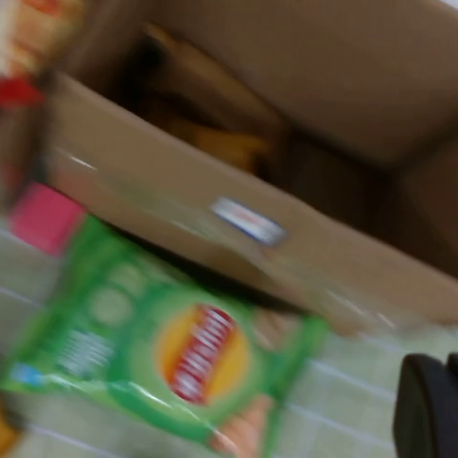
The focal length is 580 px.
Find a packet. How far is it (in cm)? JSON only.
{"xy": [198, 363], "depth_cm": 39.7}
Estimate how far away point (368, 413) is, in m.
0.485
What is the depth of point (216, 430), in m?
0.389
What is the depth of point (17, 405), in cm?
41.1
